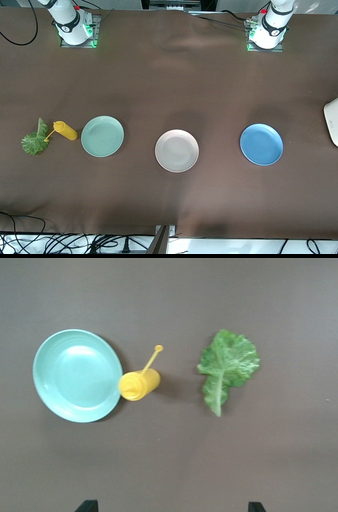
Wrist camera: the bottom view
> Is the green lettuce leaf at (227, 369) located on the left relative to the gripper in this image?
No.
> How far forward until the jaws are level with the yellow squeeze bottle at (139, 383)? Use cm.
Approx. 26.4 cm.
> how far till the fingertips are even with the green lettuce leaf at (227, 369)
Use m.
Approx. 0.376 m.
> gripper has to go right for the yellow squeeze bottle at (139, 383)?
No.
